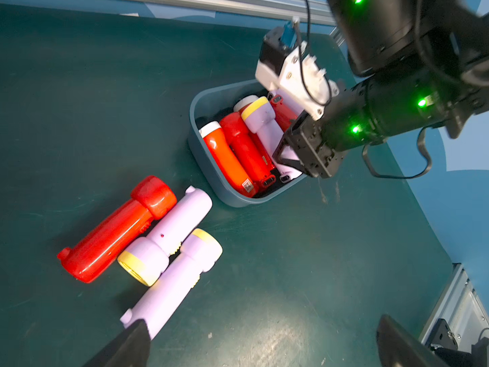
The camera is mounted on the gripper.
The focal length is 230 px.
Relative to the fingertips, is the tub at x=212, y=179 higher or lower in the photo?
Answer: higher
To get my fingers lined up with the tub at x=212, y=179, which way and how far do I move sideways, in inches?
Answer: left: 2.8
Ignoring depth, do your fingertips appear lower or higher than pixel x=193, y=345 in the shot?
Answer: higher
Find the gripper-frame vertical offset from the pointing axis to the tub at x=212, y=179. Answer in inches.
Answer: down: 1.9
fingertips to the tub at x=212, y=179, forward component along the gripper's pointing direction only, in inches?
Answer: 8.7
